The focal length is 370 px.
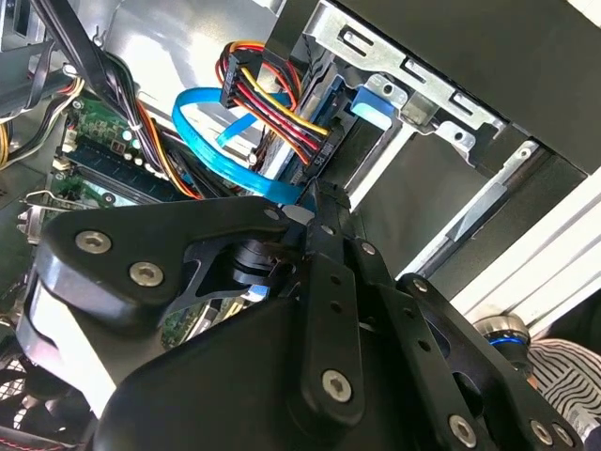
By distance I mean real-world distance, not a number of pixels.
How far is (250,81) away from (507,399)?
5.40 inches

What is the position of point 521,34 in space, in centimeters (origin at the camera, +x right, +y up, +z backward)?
(7.1, 6.0, -11.8)

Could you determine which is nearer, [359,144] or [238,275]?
[238,275]

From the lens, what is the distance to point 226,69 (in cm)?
15.4

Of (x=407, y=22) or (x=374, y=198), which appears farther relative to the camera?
(x=374, y=198)

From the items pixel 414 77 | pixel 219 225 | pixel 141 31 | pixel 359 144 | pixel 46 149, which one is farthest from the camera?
pixel 46 149

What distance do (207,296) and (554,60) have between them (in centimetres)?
13.6

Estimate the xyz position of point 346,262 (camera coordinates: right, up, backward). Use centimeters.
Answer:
(1.6, -1.3, -12.2)

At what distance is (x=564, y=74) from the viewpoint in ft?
0.406

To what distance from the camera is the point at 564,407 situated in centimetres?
61.7

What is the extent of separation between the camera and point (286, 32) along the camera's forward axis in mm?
123

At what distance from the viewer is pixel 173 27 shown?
0.908ft

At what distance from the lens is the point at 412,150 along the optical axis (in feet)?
0.924

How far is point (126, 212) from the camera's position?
0.290ft

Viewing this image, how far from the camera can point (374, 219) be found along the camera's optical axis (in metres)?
0.296

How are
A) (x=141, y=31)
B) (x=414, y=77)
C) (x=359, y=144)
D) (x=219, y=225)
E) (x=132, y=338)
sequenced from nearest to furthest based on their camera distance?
(x=132, y=338) < (x=219, y=225) < (x=414, y=77) < (x=359, y=144) < (x=141, y=31)

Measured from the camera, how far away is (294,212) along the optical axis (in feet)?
0.443

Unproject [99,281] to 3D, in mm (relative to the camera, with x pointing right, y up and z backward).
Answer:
(-37, -11, -69)

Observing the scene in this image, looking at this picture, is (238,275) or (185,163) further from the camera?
(185,163)

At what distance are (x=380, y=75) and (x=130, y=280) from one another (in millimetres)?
114

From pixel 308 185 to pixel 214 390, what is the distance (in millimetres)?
112

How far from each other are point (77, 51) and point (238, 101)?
0.283ft

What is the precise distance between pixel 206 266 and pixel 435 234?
0.372 ft
